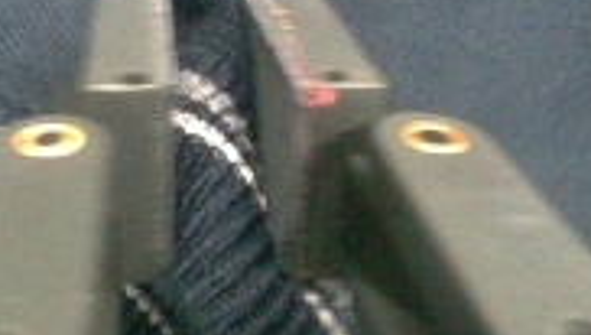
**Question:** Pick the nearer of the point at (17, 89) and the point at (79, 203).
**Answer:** the point at (79, 203)

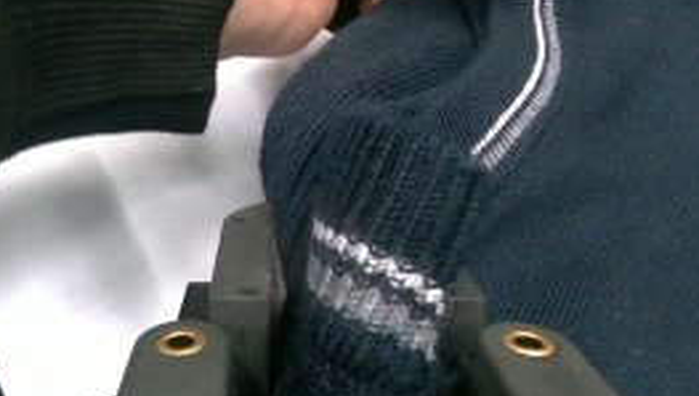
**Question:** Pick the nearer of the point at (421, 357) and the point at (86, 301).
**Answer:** the point at (421, 357)

